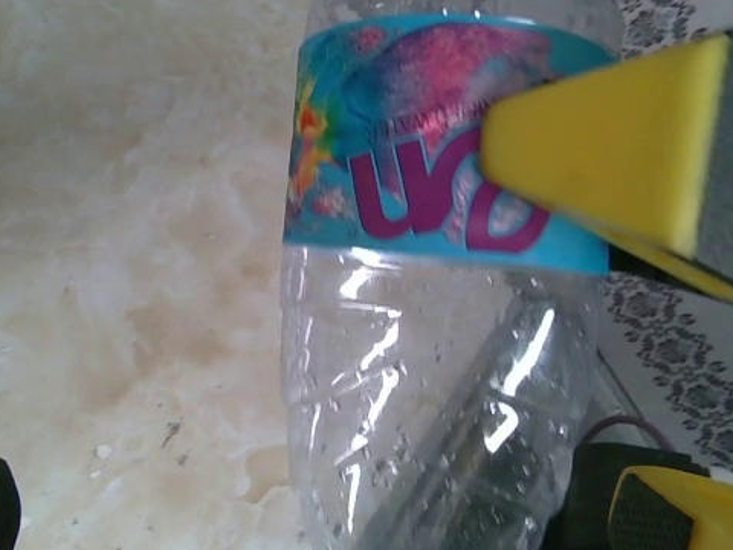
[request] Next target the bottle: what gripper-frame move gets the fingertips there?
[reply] Travel 1.7 centimeters to the right, 2.6 centimeters up and 3.7 centimeters forward.
